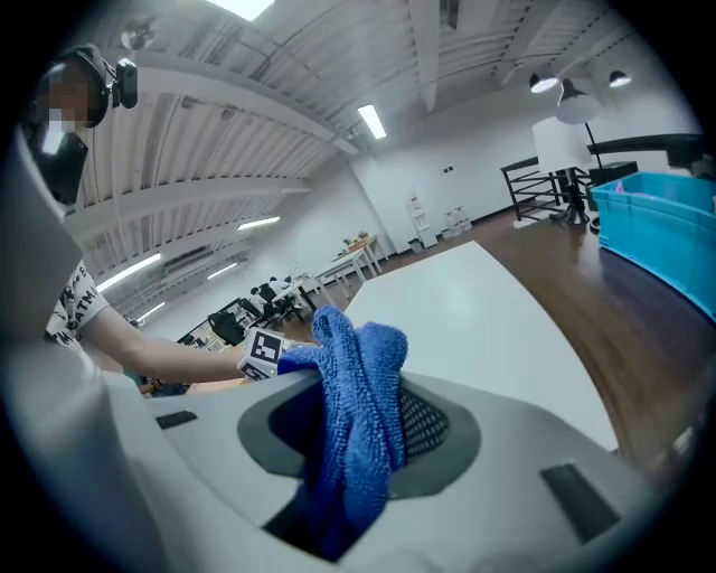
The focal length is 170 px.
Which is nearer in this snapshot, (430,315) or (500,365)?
(500,365)

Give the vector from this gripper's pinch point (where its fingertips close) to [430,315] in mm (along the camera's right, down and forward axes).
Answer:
(191, 30, 307)

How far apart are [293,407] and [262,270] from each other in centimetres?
652.2

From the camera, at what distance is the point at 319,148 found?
3097 millimetres

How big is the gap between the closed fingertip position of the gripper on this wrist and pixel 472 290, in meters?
0.43

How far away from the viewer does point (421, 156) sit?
3137 mm

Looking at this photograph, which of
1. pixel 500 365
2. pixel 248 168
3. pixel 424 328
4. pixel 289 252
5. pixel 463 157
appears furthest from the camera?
pixel 289 252

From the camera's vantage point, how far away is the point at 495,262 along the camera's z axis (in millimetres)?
446

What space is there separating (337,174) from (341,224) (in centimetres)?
135.3

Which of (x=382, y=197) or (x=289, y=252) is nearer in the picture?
(x=382, y=197)

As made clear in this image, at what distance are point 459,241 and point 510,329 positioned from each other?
11.453ft

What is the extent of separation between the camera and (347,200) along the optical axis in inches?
164.19

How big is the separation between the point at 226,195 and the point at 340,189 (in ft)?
8.97

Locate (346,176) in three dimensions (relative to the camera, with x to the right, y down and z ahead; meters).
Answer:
(-0.338, -2.762, 3.921)

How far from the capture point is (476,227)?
3214mm

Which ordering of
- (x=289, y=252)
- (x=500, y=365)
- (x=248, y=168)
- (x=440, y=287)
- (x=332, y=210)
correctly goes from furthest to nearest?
(x=289, y=252) → (x=332, y=210) → (x=248, y=168) → (x=440, y=287) → (x=500, y=365)

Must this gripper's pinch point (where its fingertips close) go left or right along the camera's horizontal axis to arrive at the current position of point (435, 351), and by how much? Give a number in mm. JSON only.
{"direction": "right", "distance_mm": 158}

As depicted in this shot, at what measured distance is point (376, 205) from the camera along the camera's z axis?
3865mm

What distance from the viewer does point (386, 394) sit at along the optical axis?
0.228 ft

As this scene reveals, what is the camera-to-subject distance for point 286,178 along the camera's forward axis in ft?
11.66

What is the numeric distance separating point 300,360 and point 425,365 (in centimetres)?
27.4

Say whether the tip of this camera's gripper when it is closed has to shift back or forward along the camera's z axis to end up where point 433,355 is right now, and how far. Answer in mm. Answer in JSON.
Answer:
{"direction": "forward", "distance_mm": 193}

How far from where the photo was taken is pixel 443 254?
72.6 cm

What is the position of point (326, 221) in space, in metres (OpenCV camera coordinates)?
(-0.935, -1.749, 4.534)

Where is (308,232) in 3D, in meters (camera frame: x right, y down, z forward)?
(-1.523, -1.519, 4.792)

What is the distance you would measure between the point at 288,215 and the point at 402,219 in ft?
11.11

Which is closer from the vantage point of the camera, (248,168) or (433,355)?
(433,355)
